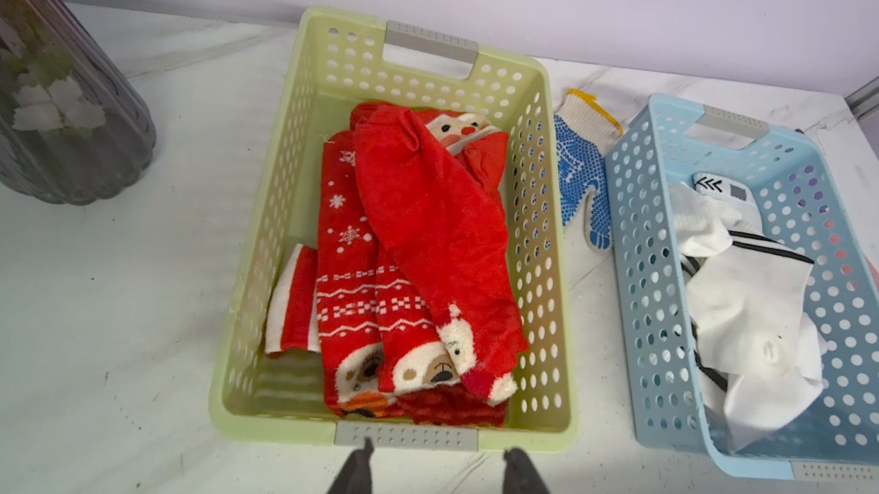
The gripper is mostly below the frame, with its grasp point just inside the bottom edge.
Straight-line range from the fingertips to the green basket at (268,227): 22 cm.
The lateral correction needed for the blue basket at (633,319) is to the right.
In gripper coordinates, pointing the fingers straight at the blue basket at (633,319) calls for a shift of 17 cm to the right and 14 cm down.
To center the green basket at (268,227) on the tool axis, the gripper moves 11 cm to the left and 3 cm down.
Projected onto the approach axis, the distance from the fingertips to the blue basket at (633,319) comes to 24 cm.
